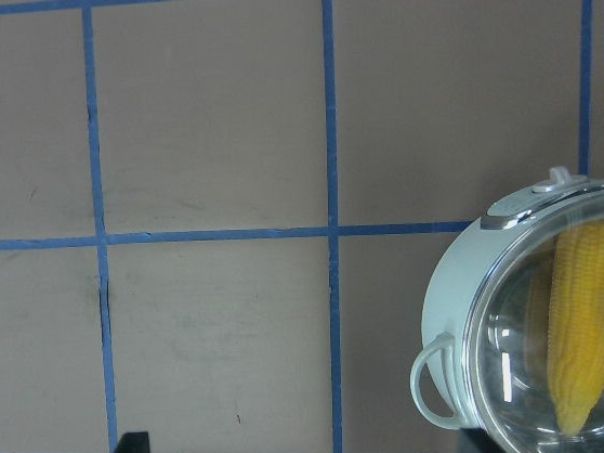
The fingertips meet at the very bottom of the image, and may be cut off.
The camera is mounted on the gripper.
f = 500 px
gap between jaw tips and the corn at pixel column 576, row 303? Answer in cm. 34.3cm.
